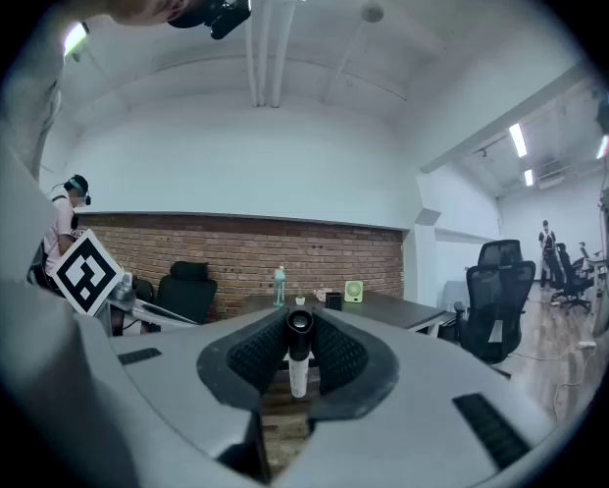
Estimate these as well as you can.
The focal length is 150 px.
How far from the camera would you say the spot at (315, 136) is?
=> 1.38 meters
Is the distance from the camera to the spot at (270, 147) greater than the distance to the spot at (377, 270)?
=> no
Does the spot at (387, 226) sit beyond the 0.66 meters mark from the camera?
=> yes
